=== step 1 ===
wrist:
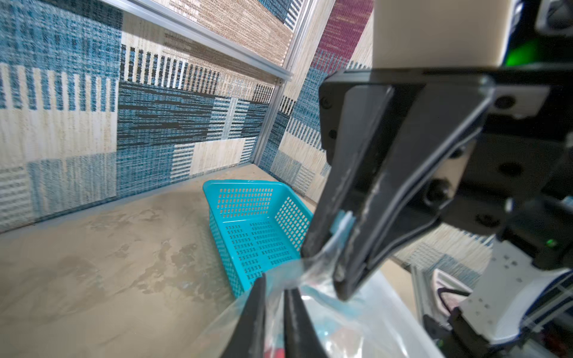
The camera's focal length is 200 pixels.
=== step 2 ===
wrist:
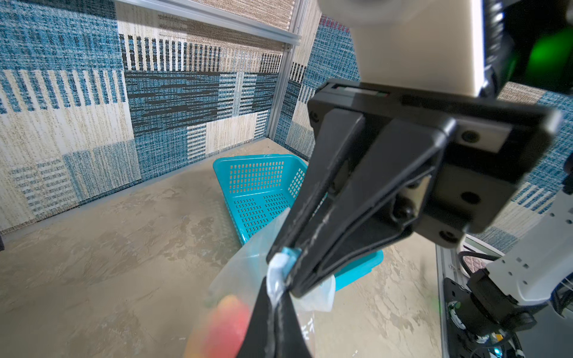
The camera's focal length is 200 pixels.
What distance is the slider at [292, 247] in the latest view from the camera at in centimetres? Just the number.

9.2

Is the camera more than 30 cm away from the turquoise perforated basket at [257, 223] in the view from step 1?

Yes

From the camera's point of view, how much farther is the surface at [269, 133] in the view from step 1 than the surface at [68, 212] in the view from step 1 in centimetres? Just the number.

48.8

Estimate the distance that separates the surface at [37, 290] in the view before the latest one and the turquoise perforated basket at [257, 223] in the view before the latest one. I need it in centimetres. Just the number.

41.3

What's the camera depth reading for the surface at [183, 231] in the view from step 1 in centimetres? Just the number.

46.4

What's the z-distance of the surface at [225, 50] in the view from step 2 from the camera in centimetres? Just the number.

57.0

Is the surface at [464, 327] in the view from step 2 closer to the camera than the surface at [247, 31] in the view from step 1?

Yes

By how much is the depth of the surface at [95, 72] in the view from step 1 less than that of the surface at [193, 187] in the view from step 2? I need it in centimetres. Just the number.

20.1

